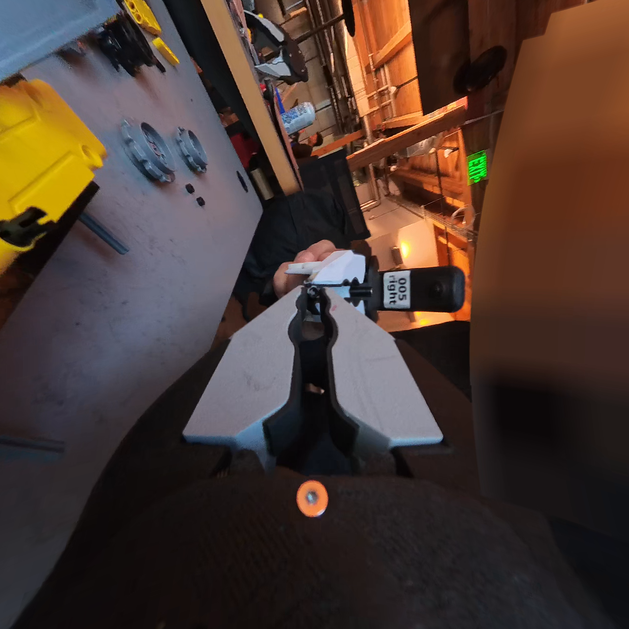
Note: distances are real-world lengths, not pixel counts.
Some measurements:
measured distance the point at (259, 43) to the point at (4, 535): 0.875 metres
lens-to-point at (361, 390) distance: 0.076 metres
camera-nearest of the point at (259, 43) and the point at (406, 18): the point at (259, 43)
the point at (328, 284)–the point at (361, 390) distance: 0.101 metres
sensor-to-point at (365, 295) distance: 0.254 metres
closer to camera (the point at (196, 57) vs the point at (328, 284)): the point at (328, 284)
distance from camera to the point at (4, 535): 0.063 metres
